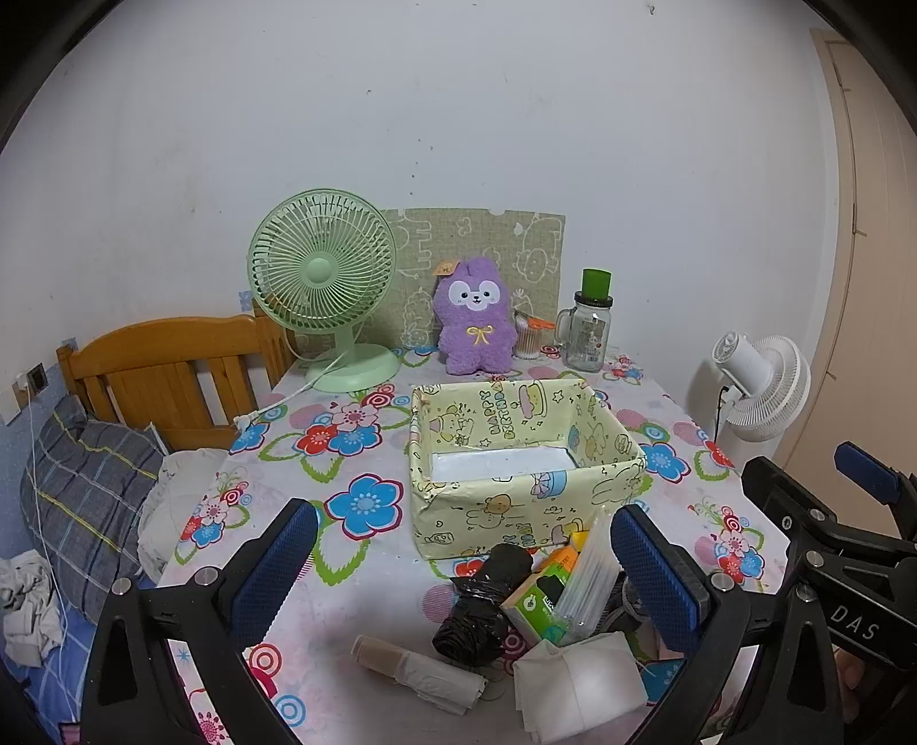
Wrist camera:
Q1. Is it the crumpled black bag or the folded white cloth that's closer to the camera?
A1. The folded white cloth

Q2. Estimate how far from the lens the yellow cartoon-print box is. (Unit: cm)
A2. Roughly 41.8 cm

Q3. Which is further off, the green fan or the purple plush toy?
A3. The purple plush toy

